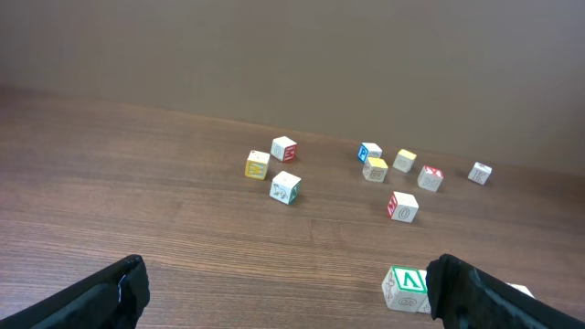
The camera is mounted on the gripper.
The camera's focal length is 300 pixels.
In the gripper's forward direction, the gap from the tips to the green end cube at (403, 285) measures 13.2 centimetres.
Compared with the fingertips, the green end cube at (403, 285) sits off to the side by 10.5 centimetres right.
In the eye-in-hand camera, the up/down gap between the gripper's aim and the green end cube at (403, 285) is 15.5 centimetres down.
